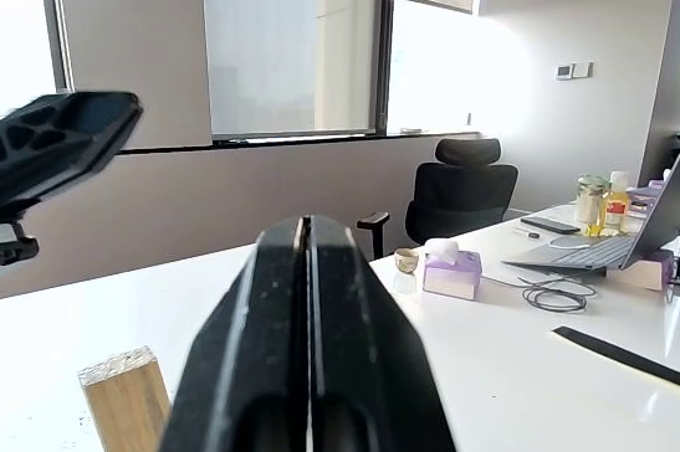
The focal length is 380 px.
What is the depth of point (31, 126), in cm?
12.3
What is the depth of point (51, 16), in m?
1.142
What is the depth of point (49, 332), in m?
0.605
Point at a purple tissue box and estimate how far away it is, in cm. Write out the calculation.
Pixel: (456, 278)
Opposite edges: (426, 267), (479, 277)
Size in pixels = √((479 - 426)² + (277 - 267)²) = 54 px
Real size ≈ 10.0 cm
Depth = focal length × real size / size in pixels = 380 × 10.0 / 54 = 70.4 cm
